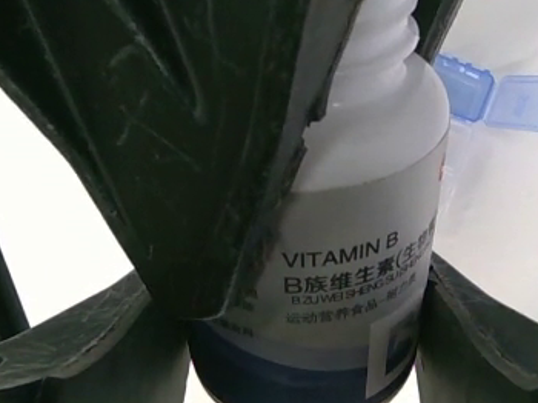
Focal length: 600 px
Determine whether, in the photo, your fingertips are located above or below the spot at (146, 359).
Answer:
In the photo, the fingertips are above the spot at (146, 359).
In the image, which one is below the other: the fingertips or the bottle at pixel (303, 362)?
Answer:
The bottle at pixel (303, 362) appears below the fingertips in the image.
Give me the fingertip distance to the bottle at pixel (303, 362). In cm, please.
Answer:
It measures 4.9 cm.
